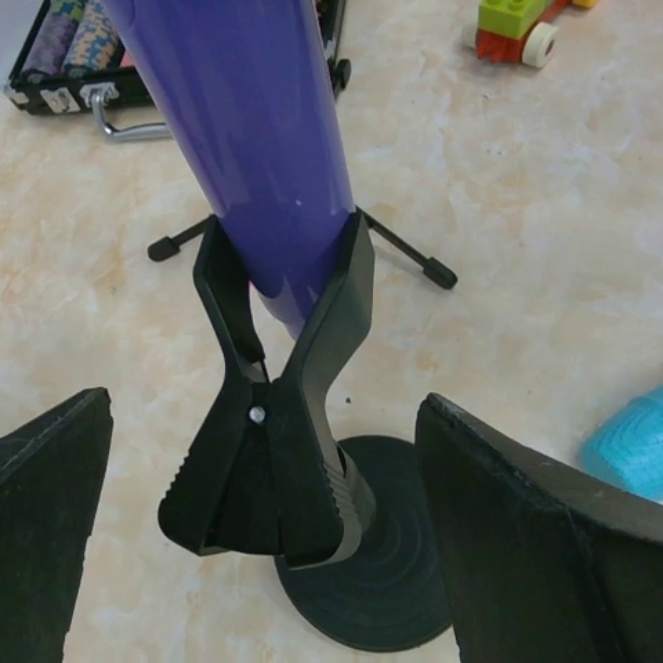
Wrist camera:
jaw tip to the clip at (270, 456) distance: 2.4 centimetres.
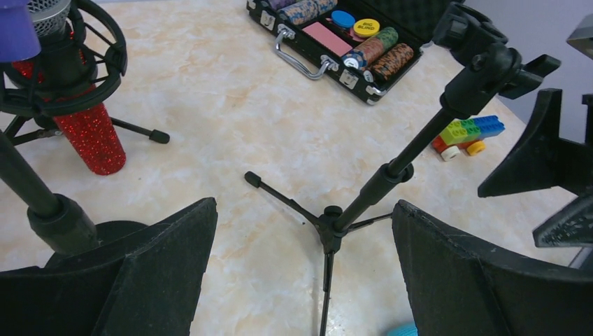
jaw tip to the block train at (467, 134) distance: 42.1 centimetres.
